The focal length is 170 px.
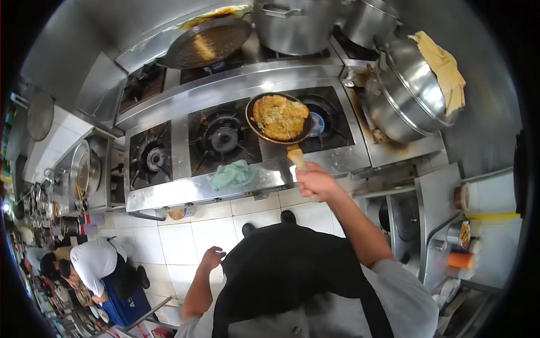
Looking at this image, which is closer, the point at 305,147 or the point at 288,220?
the point at 305,147

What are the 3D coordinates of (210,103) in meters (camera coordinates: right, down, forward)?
(-0.255, -0.337, 0.751)

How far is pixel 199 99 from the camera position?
733 mm

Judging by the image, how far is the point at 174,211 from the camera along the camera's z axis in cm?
115.5

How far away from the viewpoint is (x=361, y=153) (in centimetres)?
64.1

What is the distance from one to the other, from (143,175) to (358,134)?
102.0 cm

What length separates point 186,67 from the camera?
58.1cm

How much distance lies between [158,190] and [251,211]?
78.7 cm

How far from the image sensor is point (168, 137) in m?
0.723

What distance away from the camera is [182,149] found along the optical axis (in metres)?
0.706

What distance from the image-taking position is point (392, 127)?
58.7 centimetres

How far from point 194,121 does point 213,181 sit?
30.3 cm

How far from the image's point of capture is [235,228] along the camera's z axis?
1.349 metres

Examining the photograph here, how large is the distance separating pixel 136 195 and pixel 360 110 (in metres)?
1.156

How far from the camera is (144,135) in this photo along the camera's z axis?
72.5cm

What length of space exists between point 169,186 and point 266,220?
832 mm

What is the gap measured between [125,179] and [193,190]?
1.375ft

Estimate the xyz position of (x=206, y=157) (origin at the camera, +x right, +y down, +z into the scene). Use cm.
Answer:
(-23.8, -6.8, 68.7)

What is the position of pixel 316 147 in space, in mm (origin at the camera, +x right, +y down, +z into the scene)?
(208, -103, 661)
